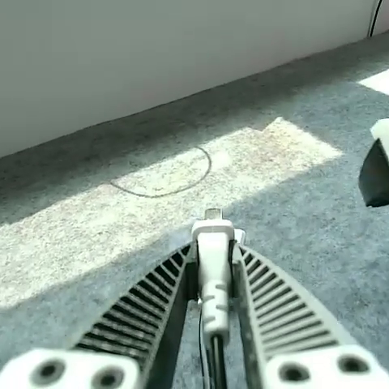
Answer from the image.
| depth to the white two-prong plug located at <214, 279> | 5 in |
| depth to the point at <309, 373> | 3 in |
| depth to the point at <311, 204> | 12 in |
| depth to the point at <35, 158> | 16 in |
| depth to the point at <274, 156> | 14 in |
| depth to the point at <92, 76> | 17 in |
